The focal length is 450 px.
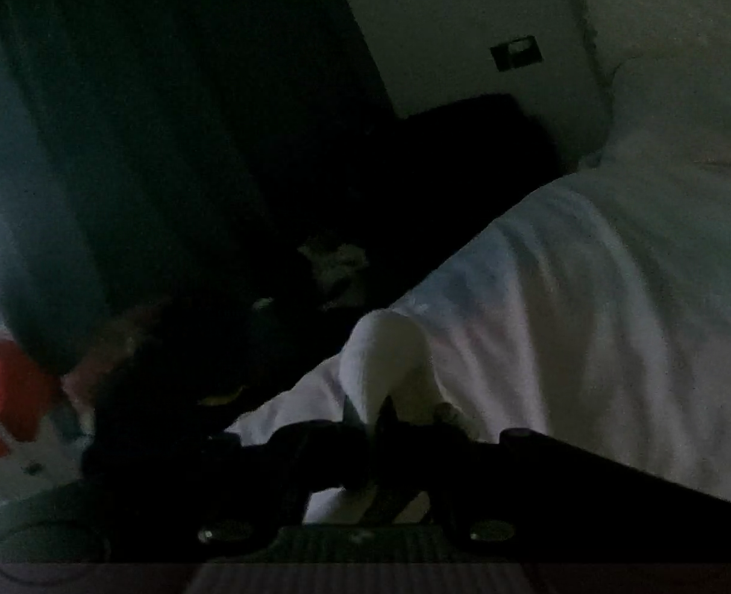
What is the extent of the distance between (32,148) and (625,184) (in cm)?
153.4

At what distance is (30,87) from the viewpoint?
1.02 m

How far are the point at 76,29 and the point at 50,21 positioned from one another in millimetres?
111

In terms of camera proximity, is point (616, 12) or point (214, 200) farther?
point (214, 200)

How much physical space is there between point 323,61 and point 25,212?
120.5 centimetres

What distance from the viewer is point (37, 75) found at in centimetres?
102.8

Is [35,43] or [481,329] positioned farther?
[35,43]

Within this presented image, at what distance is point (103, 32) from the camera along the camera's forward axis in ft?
3.69

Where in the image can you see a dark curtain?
(114, 133)

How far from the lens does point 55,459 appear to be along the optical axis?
975 mm

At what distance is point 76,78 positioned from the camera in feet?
3.63

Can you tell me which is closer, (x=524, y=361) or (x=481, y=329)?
(x=524, y=361)

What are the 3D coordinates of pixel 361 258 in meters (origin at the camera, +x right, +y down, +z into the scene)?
(-0.011, -0.114, 1.315)

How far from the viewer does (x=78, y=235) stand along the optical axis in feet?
3.84

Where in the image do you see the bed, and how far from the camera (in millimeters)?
(626, 314), 386 millimeters

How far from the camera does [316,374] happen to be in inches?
20.37

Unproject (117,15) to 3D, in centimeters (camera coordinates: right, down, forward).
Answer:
(-84.8, -96.7, 113.8)

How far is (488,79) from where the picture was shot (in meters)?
1.30

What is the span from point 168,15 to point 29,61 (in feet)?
1.69
